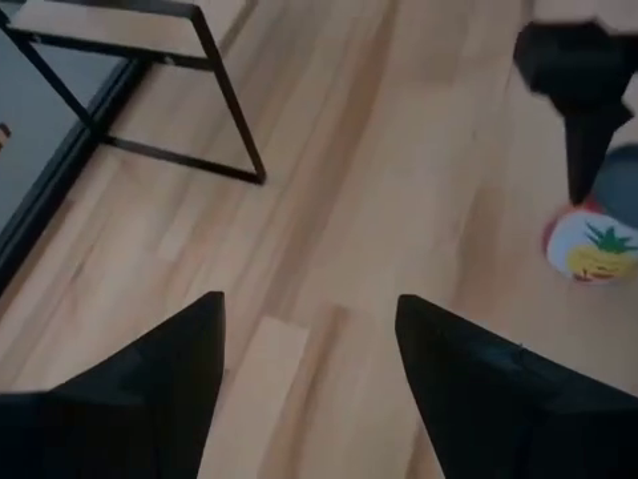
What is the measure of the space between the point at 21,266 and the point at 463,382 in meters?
0.451

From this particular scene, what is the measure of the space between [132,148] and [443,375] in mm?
441

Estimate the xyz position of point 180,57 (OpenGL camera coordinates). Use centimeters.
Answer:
(-9.4, 12.3, -28.4)

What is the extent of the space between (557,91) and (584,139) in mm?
41

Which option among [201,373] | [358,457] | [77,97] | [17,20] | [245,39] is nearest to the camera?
[201,373]

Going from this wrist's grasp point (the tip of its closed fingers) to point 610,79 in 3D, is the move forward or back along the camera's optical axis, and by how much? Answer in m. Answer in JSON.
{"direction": "forward", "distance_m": 0.095}

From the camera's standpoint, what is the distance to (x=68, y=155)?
1.423 ft

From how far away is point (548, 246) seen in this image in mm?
342

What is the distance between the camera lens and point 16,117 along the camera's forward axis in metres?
1.780

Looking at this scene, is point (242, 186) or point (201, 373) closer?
point (201, 373)

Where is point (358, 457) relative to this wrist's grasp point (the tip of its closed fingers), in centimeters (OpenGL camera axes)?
(2.6, -13.0, -18.8)

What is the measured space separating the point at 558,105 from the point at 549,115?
0.692ft

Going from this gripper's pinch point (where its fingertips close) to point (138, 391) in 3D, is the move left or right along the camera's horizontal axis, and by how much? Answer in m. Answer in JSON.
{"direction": "left", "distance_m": 0.025}

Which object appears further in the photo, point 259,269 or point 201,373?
point 259,269

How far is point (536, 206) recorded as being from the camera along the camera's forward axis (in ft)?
1.198

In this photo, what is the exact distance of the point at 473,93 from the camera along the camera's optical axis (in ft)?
1.390

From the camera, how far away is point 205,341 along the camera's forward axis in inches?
3.28

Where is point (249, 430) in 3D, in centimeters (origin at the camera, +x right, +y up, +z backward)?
(-5.2, -14.1, -31.2)

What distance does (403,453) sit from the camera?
0.971 ft

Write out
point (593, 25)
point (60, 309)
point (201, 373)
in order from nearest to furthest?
point (201, 373), point (593, 25), point (60, 309)

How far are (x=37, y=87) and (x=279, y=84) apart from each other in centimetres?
193.4

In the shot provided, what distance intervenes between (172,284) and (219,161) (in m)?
0.133

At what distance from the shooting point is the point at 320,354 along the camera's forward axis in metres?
0.331

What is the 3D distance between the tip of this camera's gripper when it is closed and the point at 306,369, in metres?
0.231

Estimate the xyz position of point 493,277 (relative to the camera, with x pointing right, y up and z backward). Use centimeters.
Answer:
(13.3, -2.9, -34.3)

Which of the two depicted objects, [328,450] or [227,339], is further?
[227,339]

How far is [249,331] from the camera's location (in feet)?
1.130
